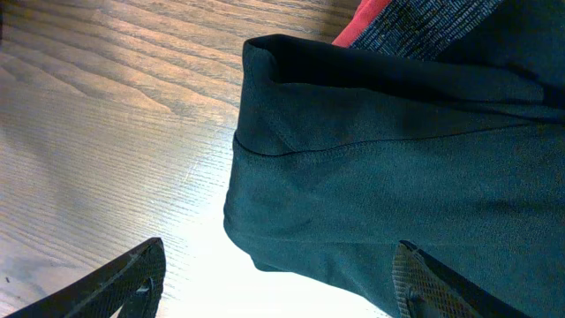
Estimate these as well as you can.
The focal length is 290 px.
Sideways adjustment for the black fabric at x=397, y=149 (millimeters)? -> 59 millimeters right or so.
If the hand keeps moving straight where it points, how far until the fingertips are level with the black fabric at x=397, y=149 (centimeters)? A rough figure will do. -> The black fabric at x=397, y=149 is 6 centimeters ahead.
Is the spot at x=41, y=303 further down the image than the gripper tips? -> Yes.
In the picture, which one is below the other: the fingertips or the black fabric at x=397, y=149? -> In the picture, the fingertips are below the black fabric at x=397, y=149.
